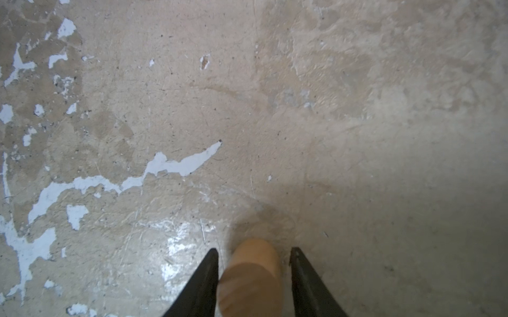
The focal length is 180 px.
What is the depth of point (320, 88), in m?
0.11
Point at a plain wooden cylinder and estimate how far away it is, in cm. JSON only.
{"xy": [249, 288], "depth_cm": 8.0}
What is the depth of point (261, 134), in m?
0.11
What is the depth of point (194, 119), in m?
0.12
